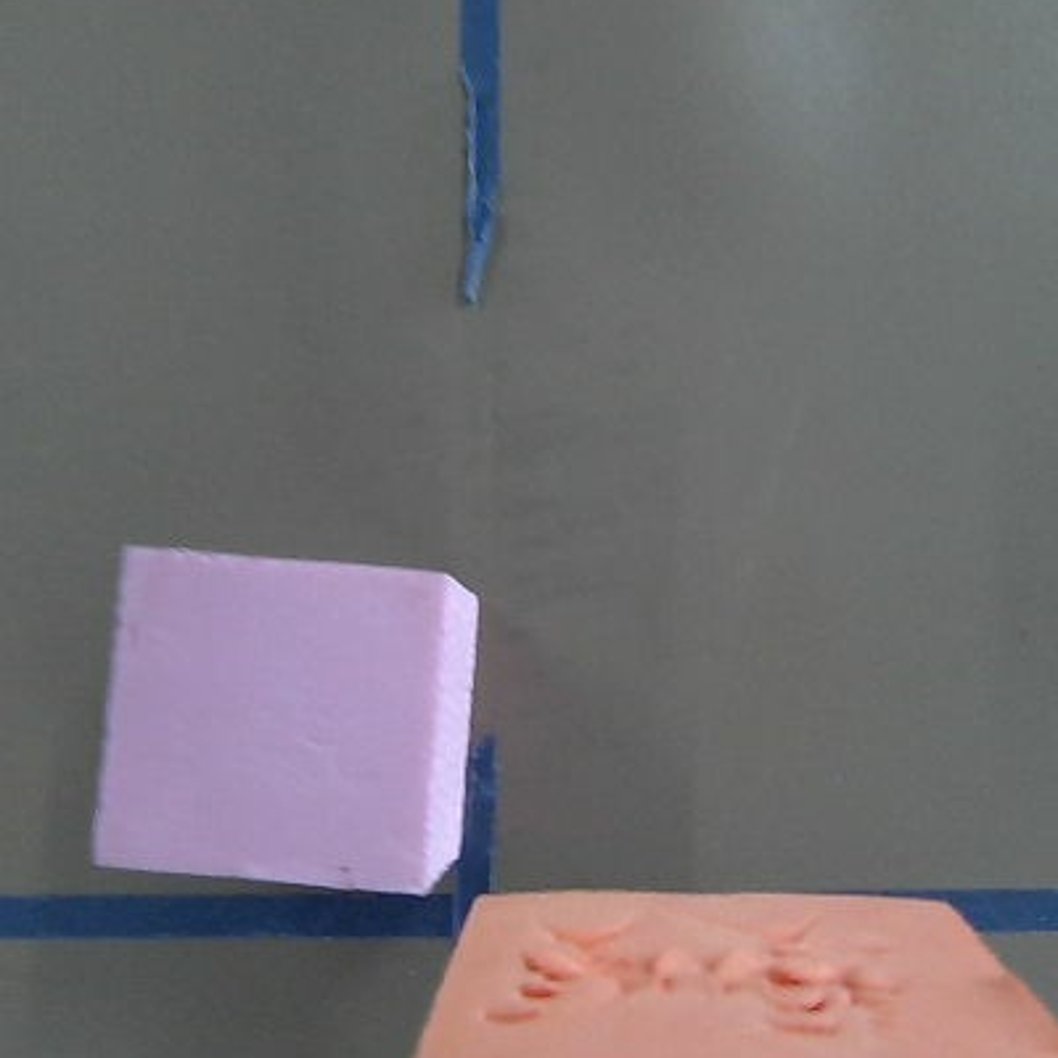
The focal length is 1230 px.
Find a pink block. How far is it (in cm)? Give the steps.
Position in the image: (292, 694)
Opposite edges: (273, 879), (301, 563)
Size in the image = sqrt((301 - 273)**2 + (879 - 563)**2) = 317 px
Real size ~ 5.9 cm
Distance = focal length * real size / size in the image = 1230 * 5.9 / 317 = 22.9 cm
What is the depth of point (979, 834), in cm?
29.4
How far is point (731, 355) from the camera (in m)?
0.303
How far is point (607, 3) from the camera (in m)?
0.311
